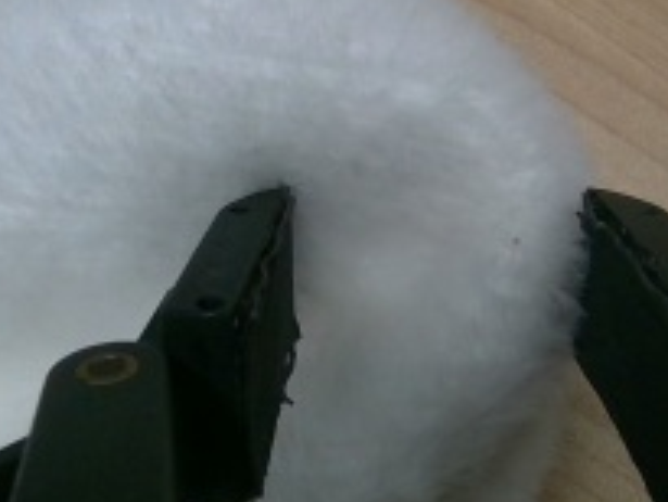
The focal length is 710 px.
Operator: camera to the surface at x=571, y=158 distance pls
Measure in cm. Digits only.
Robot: 11.0
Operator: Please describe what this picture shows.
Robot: The picture shows a close view of two dark gripper jaws positioned around part of a fluffy white item, which rests on a surface with a light wood grain.
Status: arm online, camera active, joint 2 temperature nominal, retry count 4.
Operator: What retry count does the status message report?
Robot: The status message reports a retry count of 4.
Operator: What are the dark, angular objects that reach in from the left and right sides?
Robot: They are the jaws of a gripper.
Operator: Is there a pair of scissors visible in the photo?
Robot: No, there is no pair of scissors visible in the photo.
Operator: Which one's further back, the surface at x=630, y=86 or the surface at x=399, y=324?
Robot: surface at x=630, y=86
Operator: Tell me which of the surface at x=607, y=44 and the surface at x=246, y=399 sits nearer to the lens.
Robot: surface at x=246, y=399
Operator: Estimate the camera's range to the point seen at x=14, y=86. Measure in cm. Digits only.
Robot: 10.9
